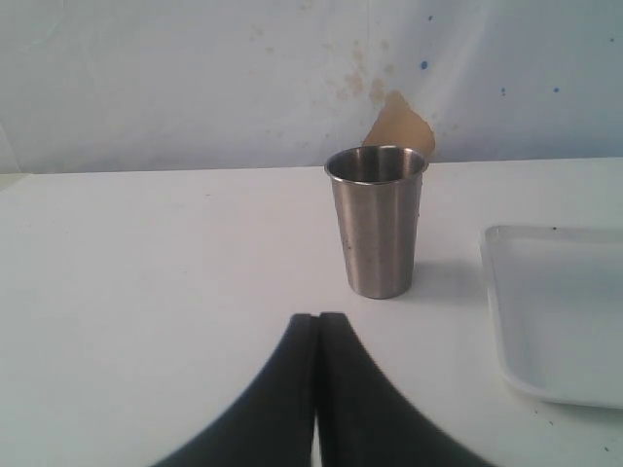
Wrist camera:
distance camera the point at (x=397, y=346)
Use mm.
377
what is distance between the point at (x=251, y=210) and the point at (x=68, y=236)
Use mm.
224
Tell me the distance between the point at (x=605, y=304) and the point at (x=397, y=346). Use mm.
176
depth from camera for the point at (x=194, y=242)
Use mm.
554
